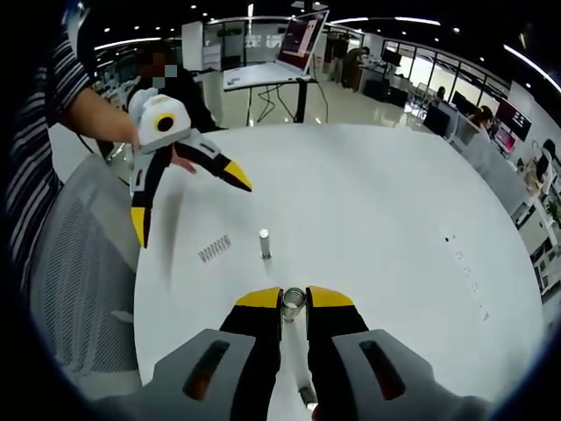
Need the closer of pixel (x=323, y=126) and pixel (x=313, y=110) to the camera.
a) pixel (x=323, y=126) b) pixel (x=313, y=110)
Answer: a) pixel (x=323, y=126)
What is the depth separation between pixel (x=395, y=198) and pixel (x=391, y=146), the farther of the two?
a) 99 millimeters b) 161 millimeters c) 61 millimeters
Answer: b) 161 millimeters
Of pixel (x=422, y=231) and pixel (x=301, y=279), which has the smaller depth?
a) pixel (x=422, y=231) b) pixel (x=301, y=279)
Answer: b) pixel (x=301, y=279)
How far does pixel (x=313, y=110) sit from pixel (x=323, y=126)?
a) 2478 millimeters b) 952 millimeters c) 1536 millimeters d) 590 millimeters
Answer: a) 2478 millimeters
